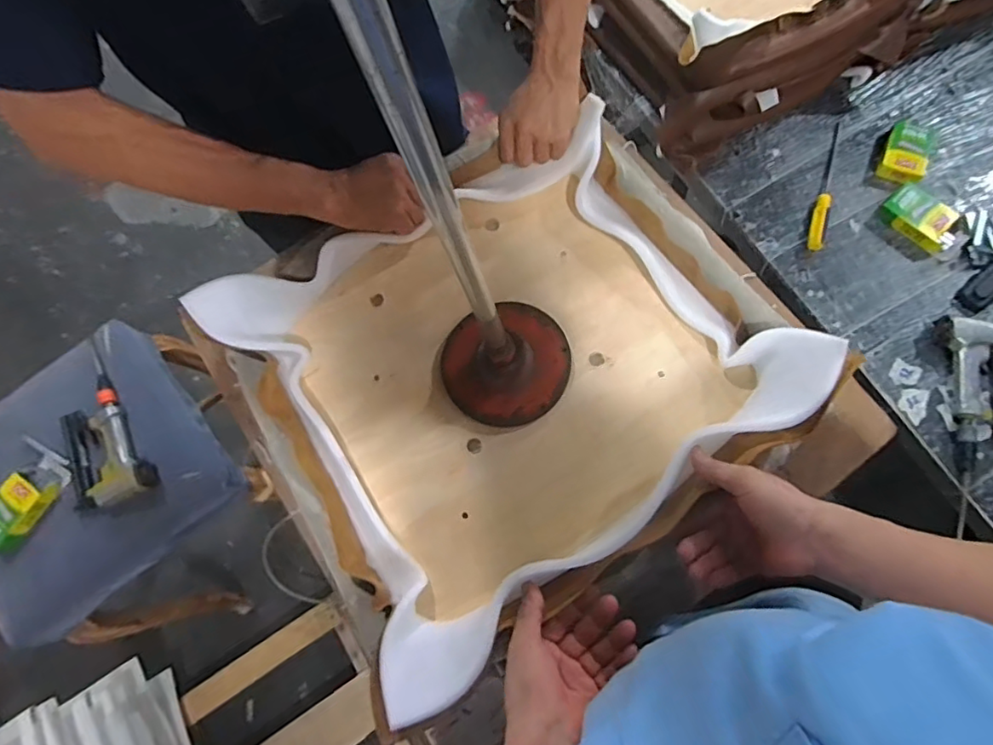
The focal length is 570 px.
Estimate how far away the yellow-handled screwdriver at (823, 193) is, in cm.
106.9
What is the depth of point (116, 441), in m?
1.01
